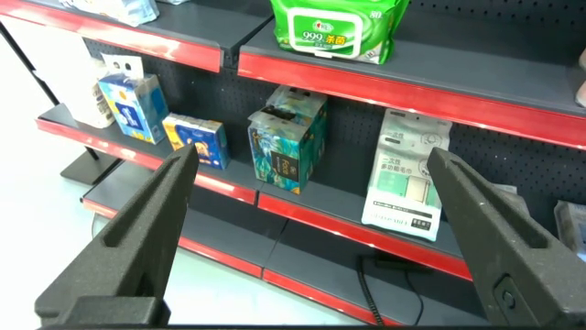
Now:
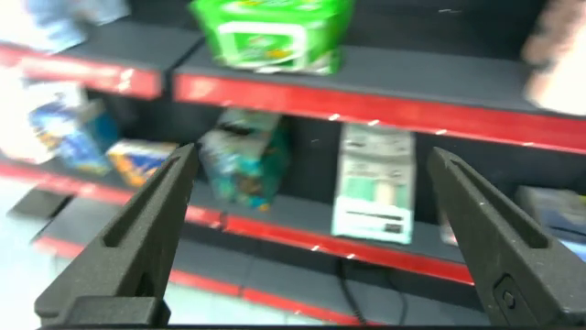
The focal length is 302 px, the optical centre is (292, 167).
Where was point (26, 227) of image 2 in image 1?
[76, 187]
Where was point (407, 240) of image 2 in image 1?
[434, 237]
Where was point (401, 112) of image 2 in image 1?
[446, 104]
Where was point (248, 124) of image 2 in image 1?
[293, 108]
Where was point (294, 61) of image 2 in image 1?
[349, 49]
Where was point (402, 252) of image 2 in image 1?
[425, 247]
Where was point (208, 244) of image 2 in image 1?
[235, 223]
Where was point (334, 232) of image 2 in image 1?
[363, 221]
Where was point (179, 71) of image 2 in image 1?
[242, 51]
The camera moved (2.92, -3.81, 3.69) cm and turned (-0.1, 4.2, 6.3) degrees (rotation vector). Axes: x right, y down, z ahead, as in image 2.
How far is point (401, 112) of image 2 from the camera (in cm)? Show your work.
Match in image 1: (446, 104)
Lens distortion: small
Without the rotation = (446, 104) rotated by (0.1, -4.2, -6.3) degrees = (412, 91)
Parallax in y = 91 - 112 = -21 px
Pixels from centre = 91 - 167 = -76 px
Depth = (focal length * move down - pixels from centre * move ahead) / parallax = (302 * (-3.81) - (-76) * 3.69) / (-21) = (-1150.62 - (-280.44)) / (-21) = -870.18 / (-21) = 41.4 cm
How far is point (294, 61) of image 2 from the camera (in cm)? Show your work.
Match in image 1: (349, 49)
Lens distortion: small
Without the rotation = (349, 49) rotated by (0.1, -4.2, -6.3) degrees = (313, 45)
Parallax in x = 313 - 294 = 19 px
Pixels from centre = 313 - 292 = 21 px
Depth = (focal length * move right - pixels from centre * move ahead) / parallax = (302 * 2.92 - 21 * 3.69) / 19 = (881.84 - 77.49) / 19 = 804.35 / 19 = 42.3 cm
